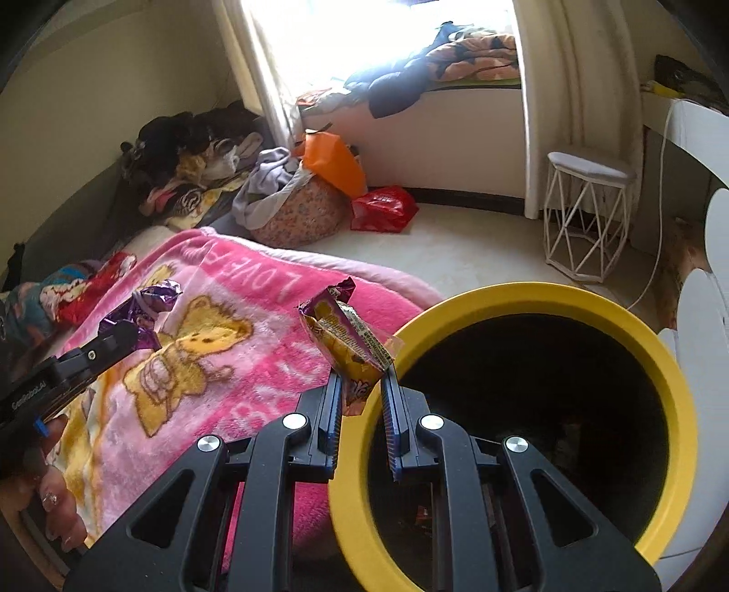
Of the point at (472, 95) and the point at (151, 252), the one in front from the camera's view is the point at (151, 252).
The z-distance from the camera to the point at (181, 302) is 37.0 centimeters.
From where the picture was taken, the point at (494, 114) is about 93.2 centimeters away.
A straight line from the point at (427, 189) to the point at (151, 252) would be 135.1 centimeters long.
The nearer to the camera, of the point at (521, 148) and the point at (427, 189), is the point at (521, 148).
